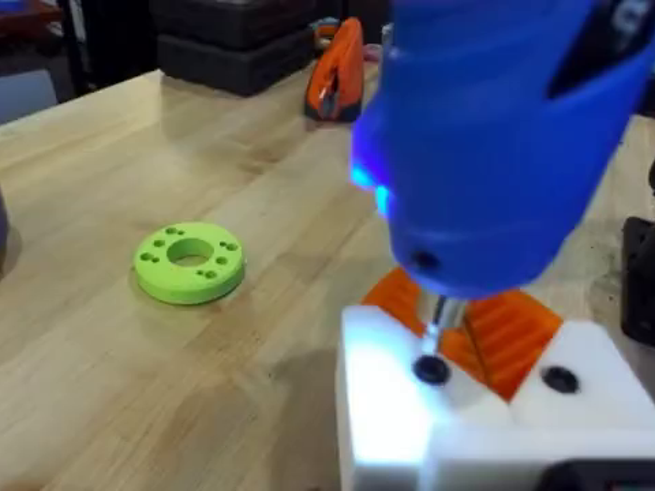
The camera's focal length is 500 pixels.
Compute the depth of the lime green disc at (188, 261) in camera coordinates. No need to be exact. 43 centimetres
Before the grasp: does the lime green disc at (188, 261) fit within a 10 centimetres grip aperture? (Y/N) Y
